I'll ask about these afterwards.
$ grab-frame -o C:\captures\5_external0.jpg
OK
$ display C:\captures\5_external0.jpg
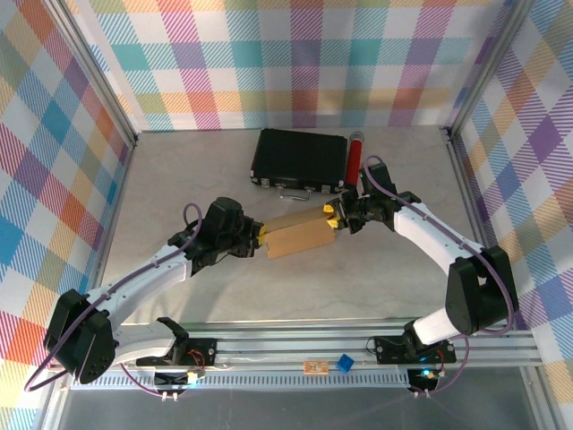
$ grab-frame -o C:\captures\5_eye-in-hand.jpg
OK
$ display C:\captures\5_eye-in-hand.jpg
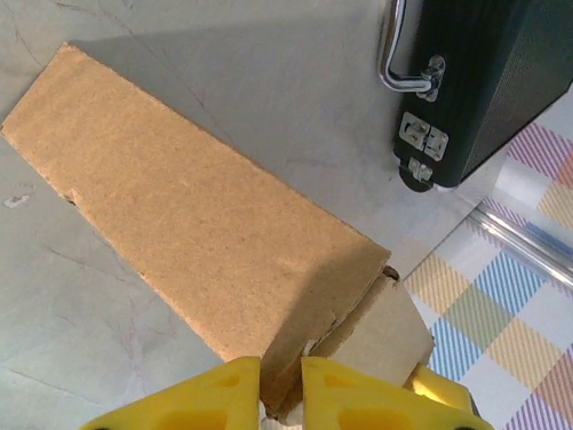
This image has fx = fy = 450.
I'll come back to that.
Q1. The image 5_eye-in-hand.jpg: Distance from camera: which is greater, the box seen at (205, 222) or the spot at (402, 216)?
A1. the spot at (402, 216)

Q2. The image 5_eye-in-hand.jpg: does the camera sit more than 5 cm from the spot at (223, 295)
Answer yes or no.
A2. yes

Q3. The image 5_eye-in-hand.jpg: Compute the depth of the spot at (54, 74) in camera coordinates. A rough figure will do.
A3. 15 cm

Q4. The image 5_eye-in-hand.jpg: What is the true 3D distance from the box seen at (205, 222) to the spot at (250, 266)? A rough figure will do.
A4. 2 cm

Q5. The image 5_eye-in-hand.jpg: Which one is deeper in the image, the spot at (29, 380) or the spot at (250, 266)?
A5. the spot at (29, 380)

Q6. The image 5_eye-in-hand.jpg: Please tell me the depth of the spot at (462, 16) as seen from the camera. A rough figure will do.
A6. 27 cm

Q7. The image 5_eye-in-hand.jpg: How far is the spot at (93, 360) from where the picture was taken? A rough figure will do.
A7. 28 cm

